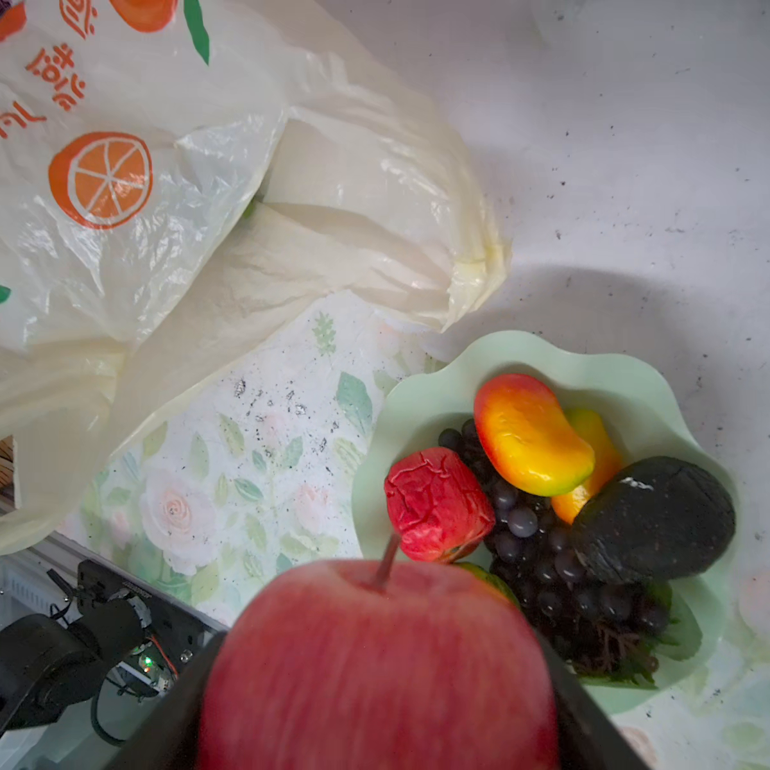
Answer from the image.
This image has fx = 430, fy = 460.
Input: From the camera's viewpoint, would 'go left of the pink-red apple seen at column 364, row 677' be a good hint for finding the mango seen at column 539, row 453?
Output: no
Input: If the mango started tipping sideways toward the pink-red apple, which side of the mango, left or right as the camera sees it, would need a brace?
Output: left
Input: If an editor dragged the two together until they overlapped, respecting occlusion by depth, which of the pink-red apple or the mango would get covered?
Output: the mango
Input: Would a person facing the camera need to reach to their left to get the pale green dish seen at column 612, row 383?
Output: yes
